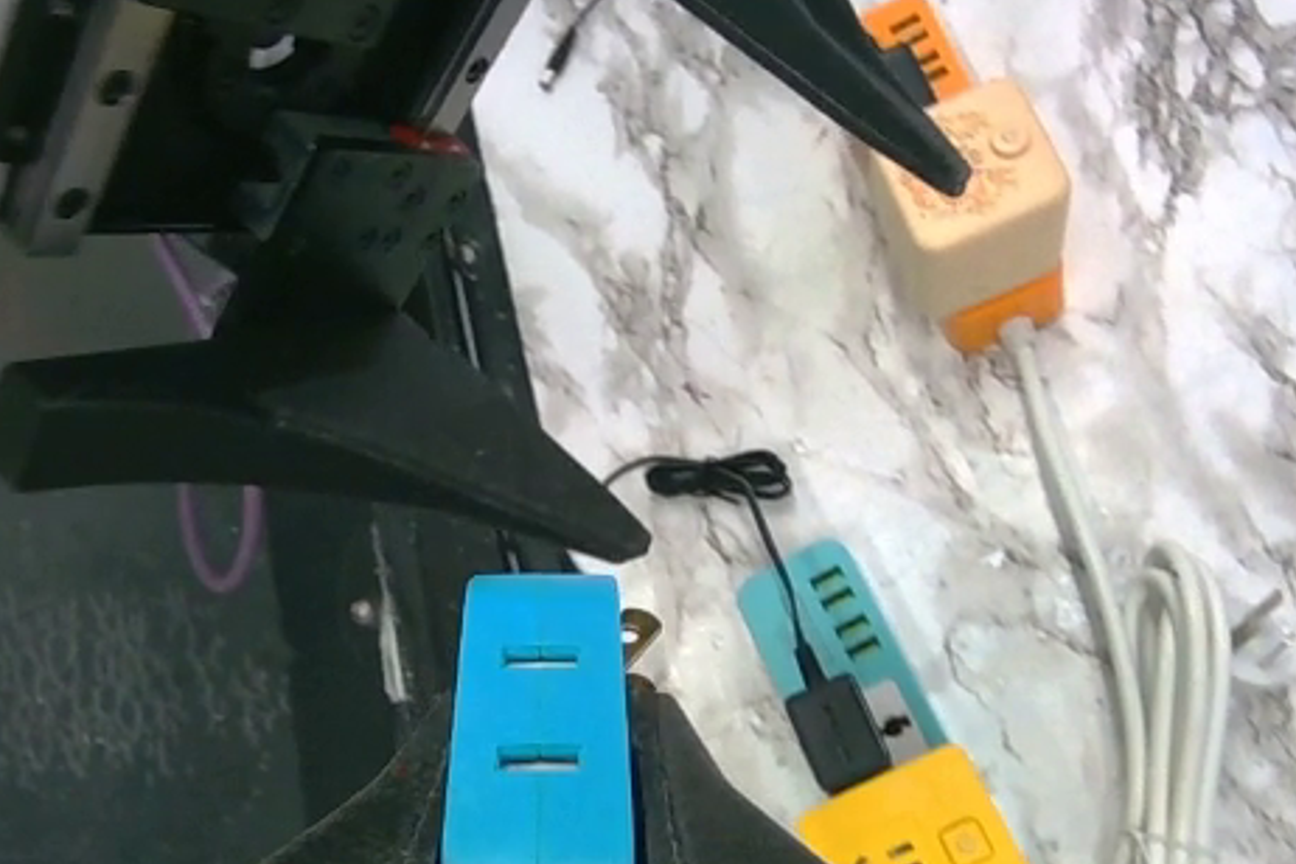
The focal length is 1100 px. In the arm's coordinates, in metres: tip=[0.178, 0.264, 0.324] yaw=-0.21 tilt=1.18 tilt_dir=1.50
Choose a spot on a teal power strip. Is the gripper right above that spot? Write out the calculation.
Teal power strip: pixel (842, 618)
Going straight down, the gripper lands at: (574, 715)
Error right in the picture ~ 0.001 m
Error up in the picture ~ 0.079 m
Picture right, in the arm's axes = (cos(yaw), sin(yaw)) = (cos(-0.21), sin(-0.21)) = (0.978, -0.208)
Picture up, in the arm's axes = (-sin(yaw), cos(yaw)) = (0.208, 0.978)
Move = error right * picture right + error up * picture up = 0.001 * (0.978, -0.208) + 0.079 * (0.208, 0.978) = (0.017, 0.077) m
Goal = tip + move = (0.178, 0.264) + (0.017, 0.077) = (0.195, 0.341) m
Distance to move = sqrt(0.017**2 + 0.077**2) = 0.079 m
Lined up (within 0.02 m)? 0.079 >= 0.02, so no
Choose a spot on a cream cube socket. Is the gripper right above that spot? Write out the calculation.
Cream cube socket: pixel (974, 248)
Going straight down, the gripper lands at: (574, 715)
Error right in the picture ~ 0.063 m
Error up in the picture ~ 0.195 m
Picture right, in the arm's axes = (cos(yaw), sin(yaw)) = (cos(-0.21), sin(-0.21)) = (0.978, -0.208)
Picture up, in the arm's axes = (-sin(yaw), cos(yaw)) = (0.208, 0.978)
Move = error right * picture right + error up * picture up = 0.063 * (0.978, -0.208) + 0.195 * (0.208, 0.978) = (0.102, 0.178) m
Goal = tip + move = (0.178, 0.264) + (0.102, 0.178) = (0.280, 0.442) m
Distance to move = sqrt(0.102**2 + 0.178**2) = 0.205 m
Lined up (within 0.02 m)? 0.205 >= 0.02, so no
